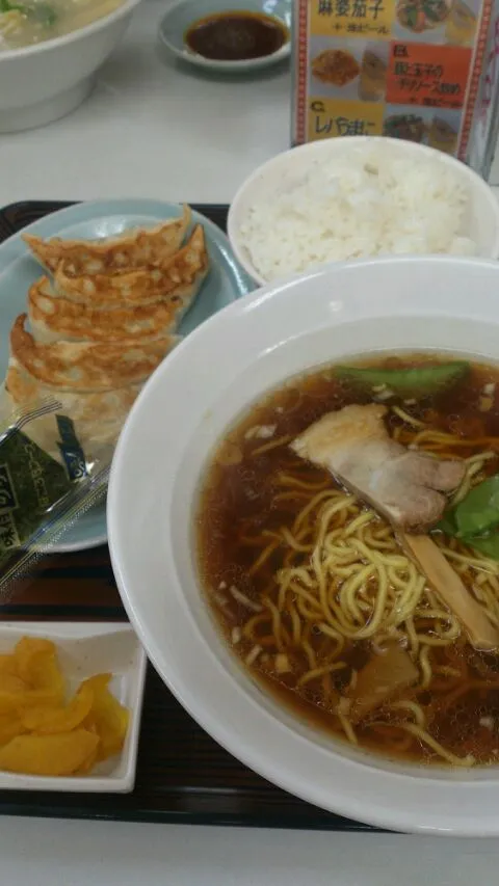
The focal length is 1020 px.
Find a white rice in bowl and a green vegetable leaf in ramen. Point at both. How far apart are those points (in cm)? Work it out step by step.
White rice in bowl: at (356, 212), depth ≈ 48.1 cm
Green vegetable leaf in ramen: at (406, 378), depth ≈ 41.5 cm
Offset in the image plane ≈ 8.4 cm
Depth offset = 48.1 − 41.5 = 6.6 cm
Total distance = √(offset in the image plane² + depth offset²) = √(8.4² + 6.6²) = 10.7 cm
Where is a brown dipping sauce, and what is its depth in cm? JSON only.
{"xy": [236, 35], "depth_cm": 62.1}
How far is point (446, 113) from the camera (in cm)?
51.5
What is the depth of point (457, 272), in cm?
38.9
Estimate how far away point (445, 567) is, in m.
0.376
